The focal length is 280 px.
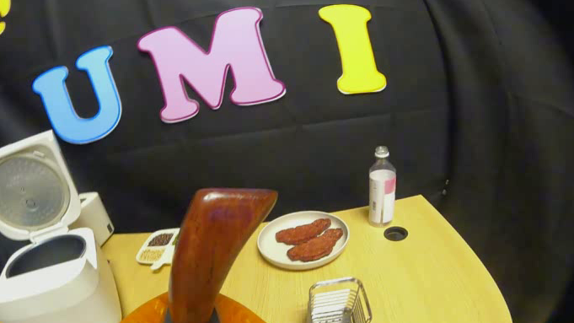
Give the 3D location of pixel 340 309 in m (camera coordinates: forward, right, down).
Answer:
(0.355, 0.105, 0.247)

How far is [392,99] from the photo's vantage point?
777 millimetres

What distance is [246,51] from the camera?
0.675m

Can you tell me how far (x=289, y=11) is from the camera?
658 millimetres

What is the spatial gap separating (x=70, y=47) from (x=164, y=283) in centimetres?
81.4

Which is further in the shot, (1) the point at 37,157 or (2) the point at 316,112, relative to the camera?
(2) the point at 316,112

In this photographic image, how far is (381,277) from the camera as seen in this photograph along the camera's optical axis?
0.438 m

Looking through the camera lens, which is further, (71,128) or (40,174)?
(71,128)

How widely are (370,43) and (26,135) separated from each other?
1.120 m

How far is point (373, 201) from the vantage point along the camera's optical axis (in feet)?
1.944

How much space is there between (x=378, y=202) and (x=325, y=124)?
303mm

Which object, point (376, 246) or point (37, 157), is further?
point (376, 246)

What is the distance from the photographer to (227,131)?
73.3 centimetres

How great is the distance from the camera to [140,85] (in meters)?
0.650

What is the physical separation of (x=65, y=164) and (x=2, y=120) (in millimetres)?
464

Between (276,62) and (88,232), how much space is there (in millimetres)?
663

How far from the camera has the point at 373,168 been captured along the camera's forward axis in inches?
23.08

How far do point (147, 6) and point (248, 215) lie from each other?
2.615 feet

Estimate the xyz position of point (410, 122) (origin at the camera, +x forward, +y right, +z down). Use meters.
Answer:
(0.807, 0.416, -0.140)

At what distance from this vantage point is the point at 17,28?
0.425 m

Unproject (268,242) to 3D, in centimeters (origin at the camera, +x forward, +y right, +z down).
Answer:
(59.3, -3.4, 20.7)
